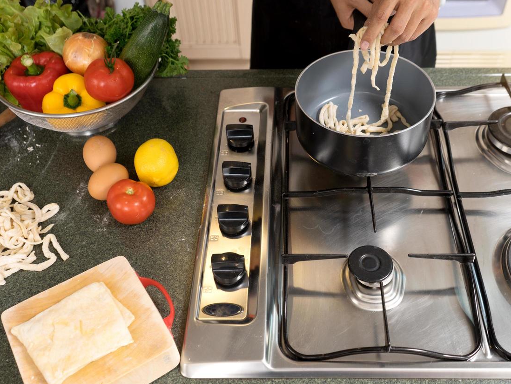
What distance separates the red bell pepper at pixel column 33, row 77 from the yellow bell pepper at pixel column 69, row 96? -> 0.059 m.
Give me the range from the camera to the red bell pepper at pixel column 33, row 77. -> 0.943 m.
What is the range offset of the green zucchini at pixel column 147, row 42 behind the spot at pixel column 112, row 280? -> 0.197 m.
